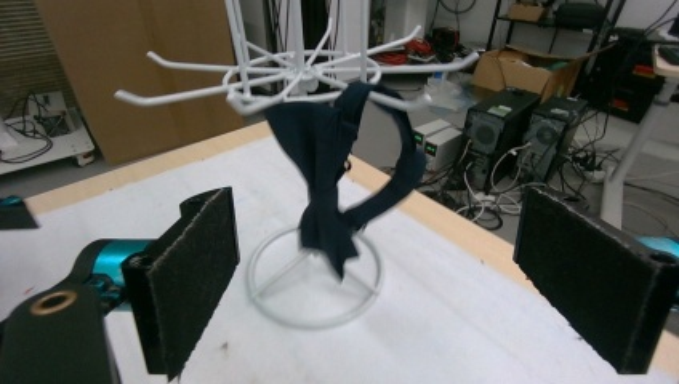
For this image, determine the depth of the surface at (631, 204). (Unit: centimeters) Approx. 151.4 centimeters
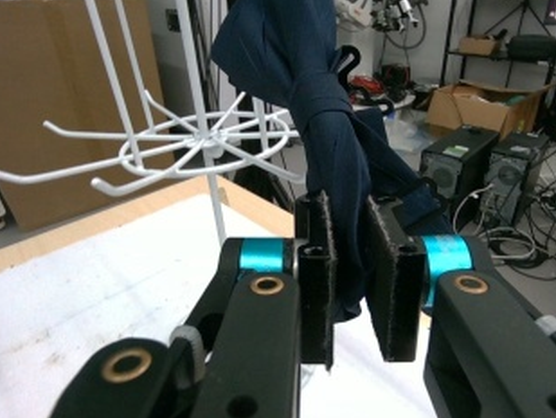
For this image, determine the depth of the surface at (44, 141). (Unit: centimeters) Approx. 175.5 centimeters
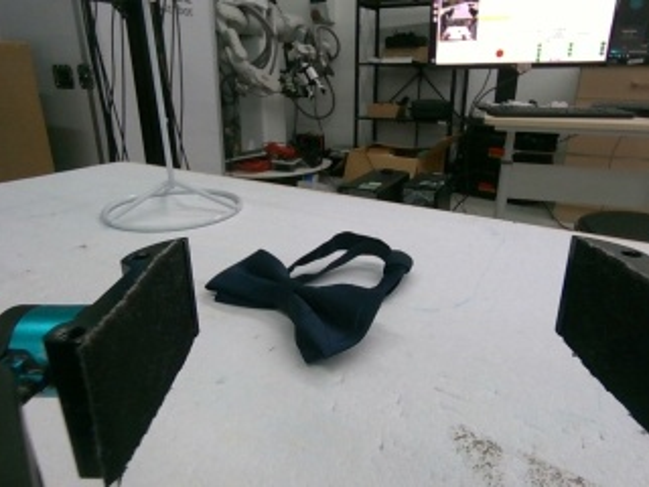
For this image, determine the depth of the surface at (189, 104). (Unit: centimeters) Approx. 245.8 centimeters
